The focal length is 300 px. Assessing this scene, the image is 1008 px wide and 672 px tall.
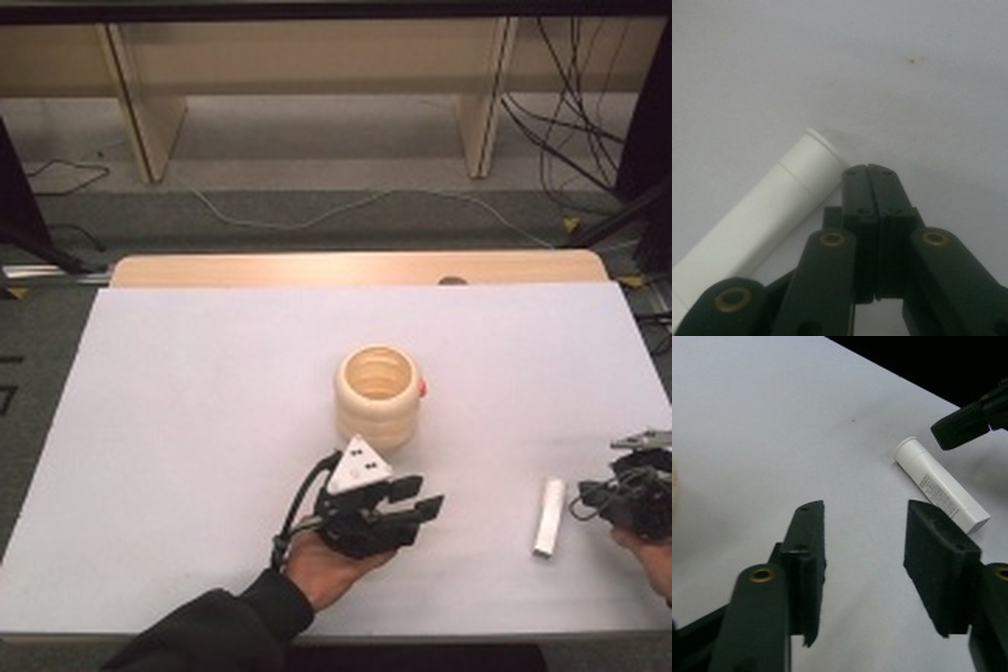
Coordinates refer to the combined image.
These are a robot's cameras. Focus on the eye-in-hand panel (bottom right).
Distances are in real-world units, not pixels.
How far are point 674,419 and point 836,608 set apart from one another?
0.650ft

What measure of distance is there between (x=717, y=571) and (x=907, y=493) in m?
0.154

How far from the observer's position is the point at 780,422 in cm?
27.6

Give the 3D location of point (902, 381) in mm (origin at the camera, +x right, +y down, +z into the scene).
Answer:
(84, -165, 408)

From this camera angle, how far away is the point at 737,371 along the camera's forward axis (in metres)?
0.323

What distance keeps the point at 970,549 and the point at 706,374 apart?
31.7 cm

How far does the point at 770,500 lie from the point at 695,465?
6.1 centimetres

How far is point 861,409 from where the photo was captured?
1.078 feet

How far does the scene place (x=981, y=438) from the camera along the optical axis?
34.2 centimetres

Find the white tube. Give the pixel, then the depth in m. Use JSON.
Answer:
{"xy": [941, 484], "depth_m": 0.231}

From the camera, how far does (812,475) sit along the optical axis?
0.236m

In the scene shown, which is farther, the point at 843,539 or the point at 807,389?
the point at 807,389

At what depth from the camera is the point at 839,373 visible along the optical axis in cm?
38.1

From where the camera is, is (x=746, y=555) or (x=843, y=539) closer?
(x=746, y=555)

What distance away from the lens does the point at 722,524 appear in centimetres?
18.6

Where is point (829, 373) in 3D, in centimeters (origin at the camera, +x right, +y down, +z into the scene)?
(-1.3, -16.2, 37.5)

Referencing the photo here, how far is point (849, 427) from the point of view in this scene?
11.65 inches

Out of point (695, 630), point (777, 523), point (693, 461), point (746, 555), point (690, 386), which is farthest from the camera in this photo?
point (690, 386)
